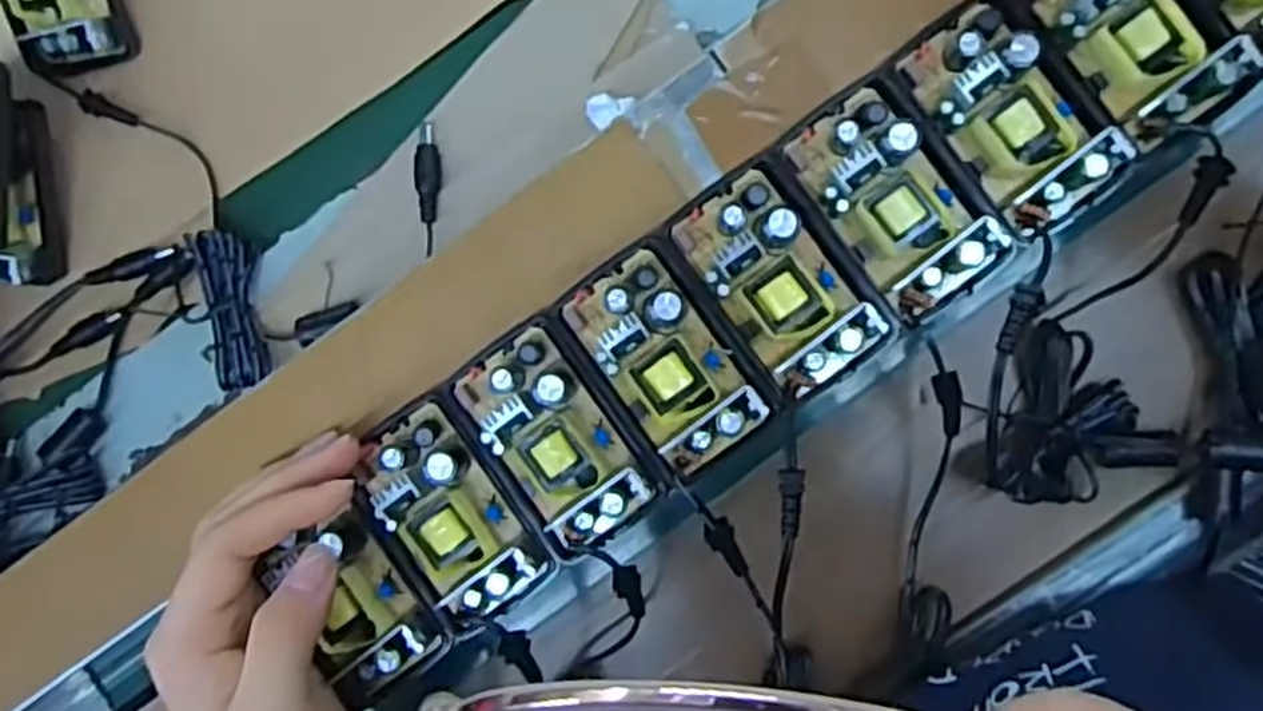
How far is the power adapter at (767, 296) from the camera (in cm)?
32.4
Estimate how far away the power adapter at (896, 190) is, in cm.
31.9
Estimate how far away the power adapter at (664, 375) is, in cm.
32.7
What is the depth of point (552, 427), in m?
0.32
